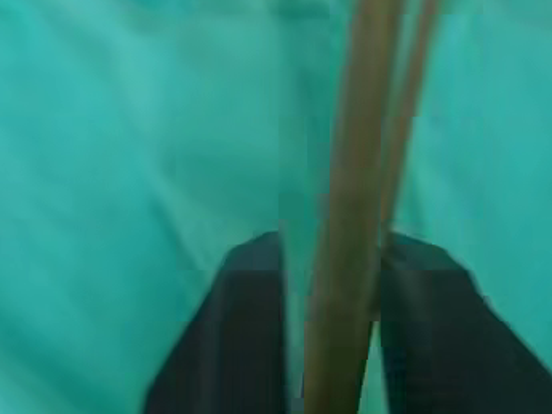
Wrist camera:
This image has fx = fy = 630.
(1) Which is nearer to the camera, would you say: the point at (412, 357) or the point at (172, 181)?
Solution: The point at (412, 357).
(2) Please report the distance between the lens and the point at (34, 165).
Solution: 19.6cm.
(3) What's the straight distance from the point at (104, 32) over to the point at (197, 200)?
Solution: 6.9cm.
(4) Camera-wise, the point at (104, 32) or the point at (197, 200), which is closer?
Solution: The point at (197, 200).
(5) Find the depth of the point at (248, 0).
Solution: 19.1cm.
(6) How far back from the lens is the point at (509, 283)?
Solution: 15.4cm.
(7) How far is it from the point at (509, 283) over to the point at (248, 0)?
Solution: 11.1cm.
